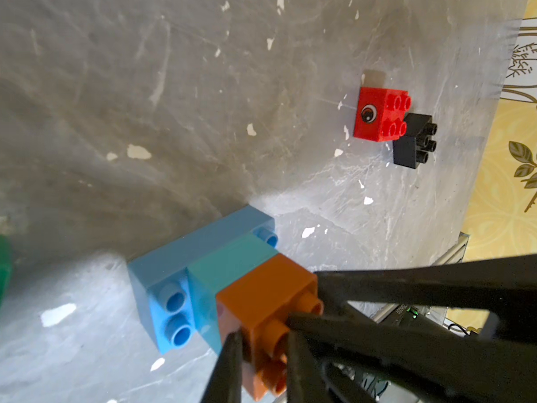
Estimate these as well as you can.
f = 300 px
How should I move — left/right, up/down — so the gripper aims at the orange-brown brick? In cm, please.
-> right: 0.6 cm, then up: 1.0 cm
how far do the fingers have to go forward to get to the orange-brown brick
In cm, please.
-> 1.3 cm
